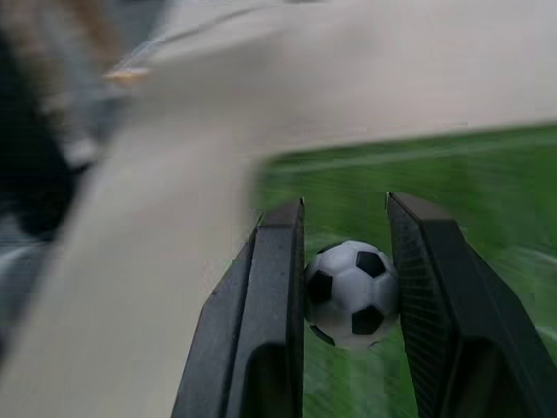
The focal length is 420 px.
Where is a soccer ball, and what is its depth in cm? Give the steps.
Location: (352, 293)
Edges: (352, 241), (352, 349)
Span in pixels = 349 − 241 = 108 px
True span ≈ 2.2 cm
Depth = focal length × true span / span in pixels = 420 × 2.2 / 108 = 8.6 cm
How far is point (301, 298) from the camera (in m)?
0.075
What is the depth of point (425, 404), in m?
0.070
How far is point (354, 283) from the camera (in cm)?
8.2
